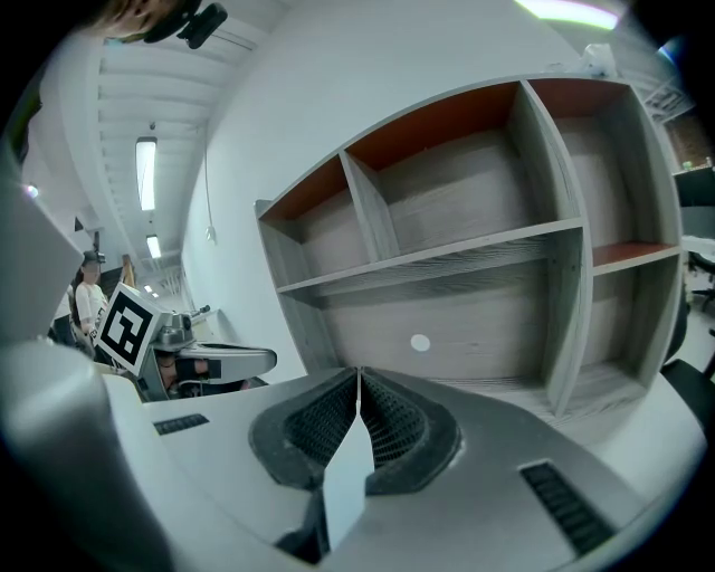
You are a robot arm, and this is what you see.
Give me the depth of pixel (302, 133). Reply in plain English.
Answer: Maybe 43.6 centimetres.
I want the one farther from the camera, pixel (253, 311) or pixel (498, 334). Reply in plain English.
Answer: That's pixel (253, 311).
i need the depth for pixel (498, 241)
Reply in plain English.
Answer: Close to 17.0 centimetres.
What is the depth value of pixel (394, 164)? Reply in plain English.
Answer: 32.6 centimetres.
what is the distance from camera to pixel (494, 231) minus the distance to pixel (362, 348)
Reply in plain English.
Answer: -24.6 centimetres.
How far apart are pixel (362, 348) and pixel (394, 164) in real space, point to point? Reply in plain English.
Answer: Looks like 50.7 centimetres.
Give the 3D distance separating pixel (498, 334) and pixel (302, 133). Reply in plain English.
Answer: Roughly 80.0 centimetres in a straight line.
